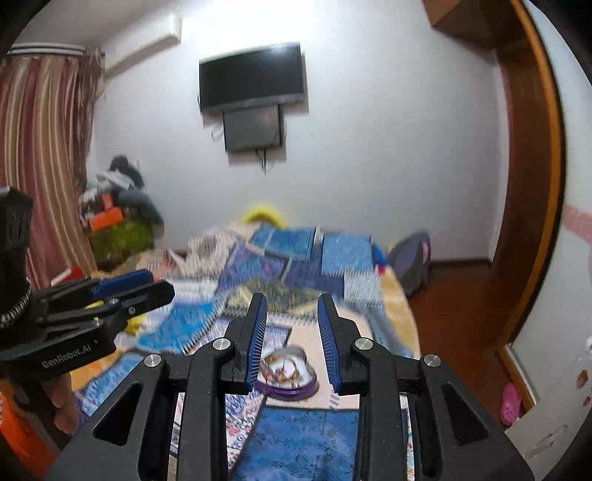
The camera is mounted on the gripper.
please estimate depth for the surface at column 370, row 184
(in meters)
1.484
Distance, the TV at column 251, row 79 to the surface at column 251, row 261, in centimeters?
123.5
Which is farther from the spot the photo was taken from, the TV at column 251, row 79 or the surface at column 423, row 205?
surface at column 423, row 205
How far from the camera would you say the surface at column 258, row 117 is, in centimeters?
132.0
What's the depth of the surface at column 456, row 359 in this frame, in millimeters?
865
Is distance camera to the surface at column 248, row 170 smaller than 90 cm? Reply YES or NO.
NO
